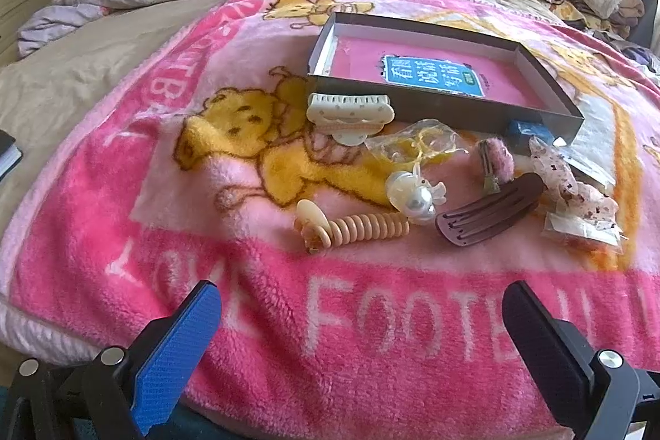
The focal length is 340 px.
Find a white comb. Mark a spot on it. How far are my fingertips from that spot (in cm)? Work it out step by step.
Where the fingertips would meet: pixel (357, 281), depth ≈ 13.1 cm
White comb: pixel (348, 119), depth ≈ 29.7 cm
Forward = object depth - fingertip depth = 29.7 - 13.1 = 16.6 cm
Right of the fingertips ≈ -0.8 cm
Down from the fingertips ≈ -9.8 cm
Distance = sqrt(forward^2 + right^2 + down^2) = sqrt(16.6^2 + (-0.8)^2 + (-9.8)^2) = 19.3 cm
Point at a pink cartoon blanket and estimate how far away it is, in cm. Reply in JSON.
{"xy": [379, 346], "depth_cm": 19.3}
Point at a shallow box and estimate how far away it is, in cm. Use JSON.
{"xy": [472, 81], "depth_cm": 40.9}
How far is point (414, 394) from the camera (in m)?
0.18
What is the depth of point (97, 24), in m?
0.62
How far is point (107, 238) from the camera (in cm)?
20.7
